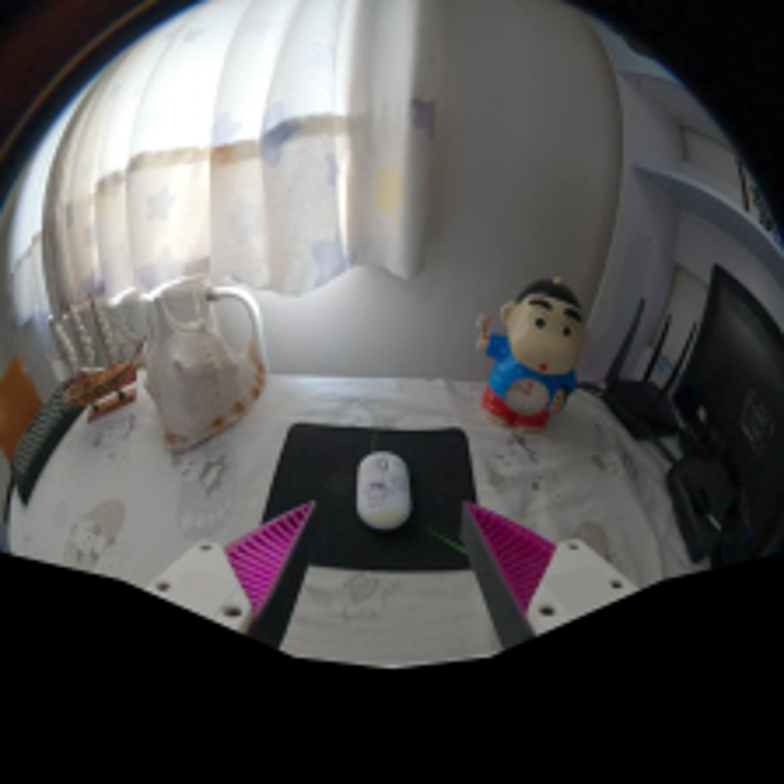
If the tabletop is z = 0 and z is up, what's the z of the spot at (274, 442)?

It's 0.0 centimetres up.

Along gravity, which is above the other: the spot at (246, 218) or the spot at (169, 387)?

It's the spot at (246, 218).

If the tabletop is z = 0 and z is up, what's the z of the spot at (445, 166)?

Its height is 35.7 centimetres.

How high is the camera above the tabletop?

It's 31.8 centimetres up.

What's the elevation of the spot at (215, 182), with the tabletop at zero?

Its height is 33.3 centimetres.

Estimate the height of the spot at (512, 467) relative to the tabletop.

It's 0.0 centimetres up.

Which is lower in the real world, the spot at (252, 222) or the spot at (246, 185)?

The spot at (252, 222) is lower.

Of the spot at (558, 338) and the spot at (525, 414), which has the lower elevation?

It's the spot at (525, 414).

